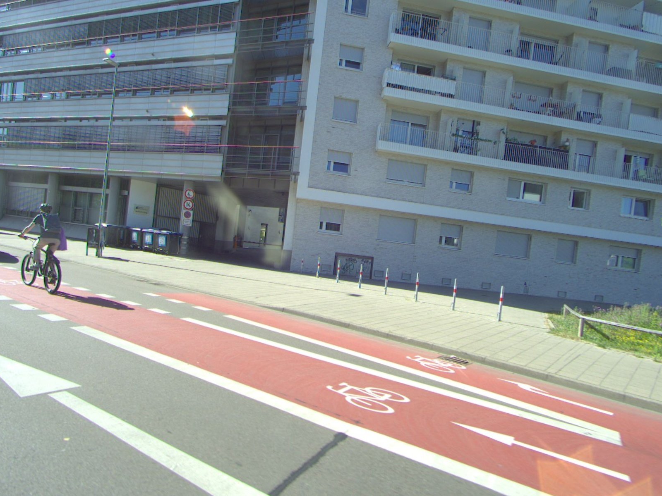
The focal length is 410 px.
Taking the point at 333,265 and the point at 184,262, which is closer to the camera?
the point at 184,262

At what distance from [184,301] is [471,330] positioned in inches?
273

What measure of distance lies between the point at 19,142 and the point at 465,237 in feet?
102

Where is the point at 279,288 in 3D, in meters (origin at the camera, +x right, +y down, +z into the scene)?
(-1.80, 1.38, 14.19)

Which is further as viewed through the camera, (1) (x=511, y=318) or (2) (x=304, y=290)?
(2) (x=304, y=290)

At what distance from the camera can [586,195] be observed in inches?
980

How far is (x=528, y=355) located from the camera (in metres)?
7.72

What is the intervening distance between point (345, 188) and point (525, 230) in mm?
11185

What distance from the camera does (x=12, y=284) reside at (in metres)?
9.03

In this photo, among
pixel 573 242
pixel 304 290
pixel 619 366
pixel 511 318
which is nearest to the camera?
pixel 619 366

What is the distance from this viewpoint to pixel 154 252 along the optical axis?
77.4 feet

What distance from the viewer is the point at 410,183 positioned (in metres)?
23.0

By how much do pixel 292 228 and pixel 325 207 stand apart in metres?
2.12

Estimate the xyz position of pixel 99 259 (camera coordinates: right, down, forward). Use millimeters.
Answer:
(-10168, 491, 17740)

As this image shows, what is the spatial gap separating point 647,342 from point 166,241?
21517 millimetres

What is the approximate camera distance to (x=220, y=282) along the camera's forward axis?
14.5m

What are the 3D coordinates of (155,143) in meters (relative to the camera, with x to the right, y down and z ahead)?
(-10.45, -5.98, 24.22)

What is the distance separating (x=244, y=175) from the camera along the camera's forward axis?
79.1 feet

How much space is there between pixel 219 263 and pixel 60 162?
1473 cm

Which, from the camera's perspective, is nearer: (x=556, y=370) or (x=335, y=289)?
(x=556, y=370)

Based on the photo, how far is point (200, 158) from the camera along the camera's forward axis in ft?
75.1

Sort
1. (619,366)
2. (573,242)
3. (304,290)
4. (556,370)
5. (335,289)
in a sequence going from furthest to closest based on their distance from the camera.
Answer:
(573,242) > (335,289) > (304,290) > (619,366) > (556,370)

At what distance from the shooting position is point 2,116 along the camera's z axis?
29.6m
